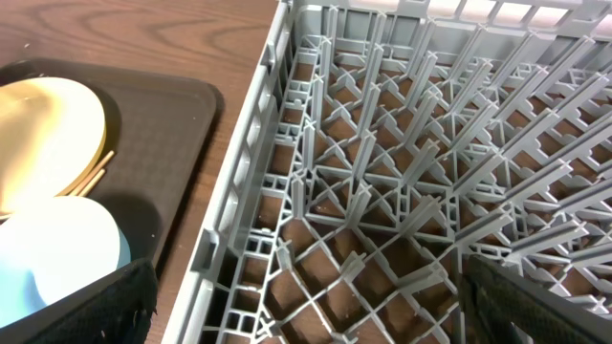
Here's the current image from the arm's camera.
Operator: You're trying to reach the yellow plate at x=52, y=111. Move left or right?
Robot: left
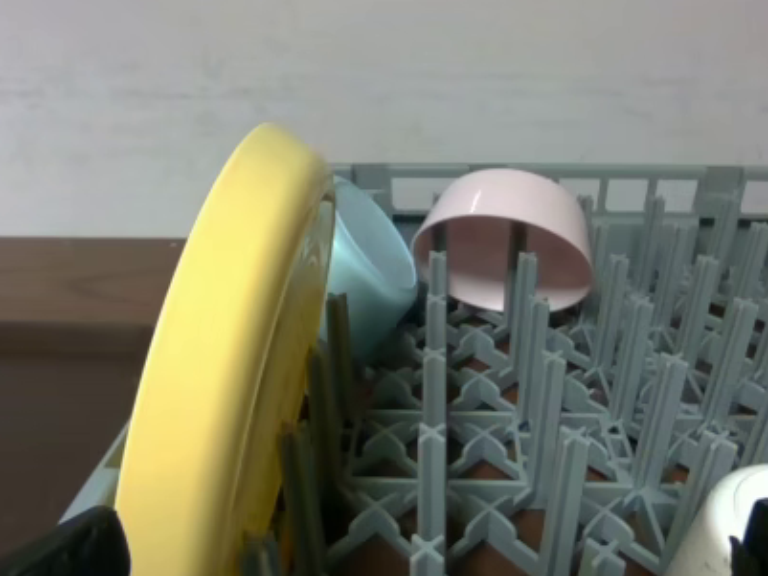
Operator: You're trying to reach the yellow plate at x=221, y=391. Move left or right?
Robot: left
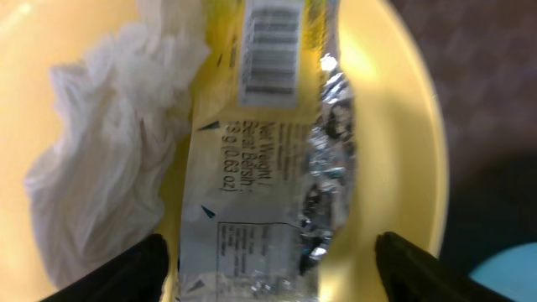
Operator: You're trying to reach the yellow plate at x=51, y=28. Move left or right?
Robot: left
